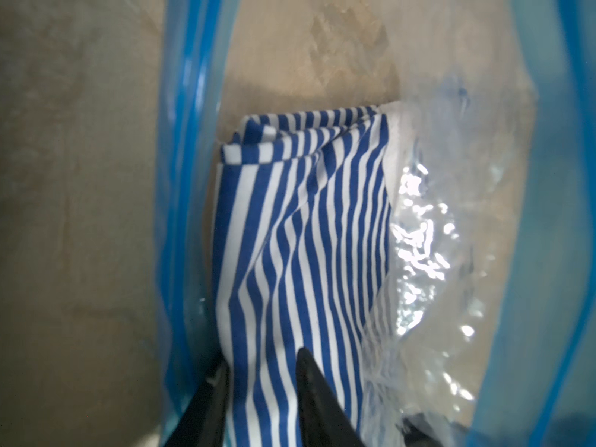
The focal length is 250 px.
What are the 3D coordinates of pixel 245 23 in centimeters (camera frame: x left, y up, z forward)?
(2.0, 7.2, 9.2)

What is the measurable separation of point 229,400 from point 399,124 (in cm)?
17.8

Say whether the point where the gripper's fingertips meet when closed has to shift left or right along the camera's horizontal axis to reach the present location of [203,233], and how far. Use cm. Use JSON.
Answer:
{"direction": "left", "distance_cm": 2.1}

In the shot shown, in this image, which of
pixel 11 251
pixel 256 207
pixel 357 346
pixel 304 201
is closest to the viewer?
pixel 11 251

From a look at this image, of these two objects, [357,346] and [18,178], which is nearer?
[18,178]

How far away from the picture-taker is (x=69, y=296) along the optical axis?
0.061 metres

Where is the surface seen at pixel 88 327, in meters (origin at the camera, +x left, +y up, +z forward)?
(0.060, -0.028, 0.064)

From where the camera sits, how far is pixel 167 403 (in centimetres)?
8.2

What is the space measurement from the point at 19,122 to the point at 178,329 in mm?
71

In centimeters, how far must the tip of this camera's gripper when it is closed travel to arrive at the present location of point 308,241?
5.2

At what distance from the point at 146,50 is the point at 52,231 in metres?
0.056

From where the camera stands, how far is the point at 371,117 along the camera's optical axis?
0.150 m

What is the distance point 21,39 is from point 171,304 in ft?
0.253

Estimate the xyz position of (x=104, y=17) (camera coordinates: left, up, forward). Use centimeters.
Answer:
(5.4, 5.4, 6.1)

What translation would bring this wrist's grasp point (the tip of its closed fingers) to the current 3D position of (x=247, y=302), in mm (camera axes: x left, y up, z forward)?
(7, 19, 2)

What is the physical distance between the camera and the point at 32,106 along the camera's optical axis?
0.053 m

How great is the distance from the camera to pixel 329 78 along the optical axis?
0.129m

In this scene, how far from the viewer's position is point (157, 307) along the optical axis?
77 millimetres

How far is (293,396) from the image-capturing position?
4.65 inches

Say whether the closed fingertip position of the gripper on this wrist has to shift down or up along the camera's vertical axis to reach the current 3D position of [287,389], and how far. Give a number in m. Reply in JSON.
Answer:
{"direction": "down", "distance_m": 0.022}

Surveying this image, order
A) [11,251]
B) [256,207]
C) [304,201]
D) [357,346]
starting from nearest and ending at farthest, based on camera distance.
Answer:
[11,251] < [256,207] < [304,201] < [357,346]

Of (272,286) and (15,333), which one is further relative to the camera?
(272,286)

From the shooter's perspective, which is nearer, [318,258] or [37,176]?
[37,176]

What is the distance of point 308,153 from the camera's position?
0.362 ft

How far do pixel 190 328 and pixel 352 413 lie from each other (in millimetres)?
130

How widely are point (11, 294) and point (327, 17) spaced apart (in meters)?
0.158

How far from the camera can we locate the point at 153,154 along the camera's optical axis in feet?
0.239
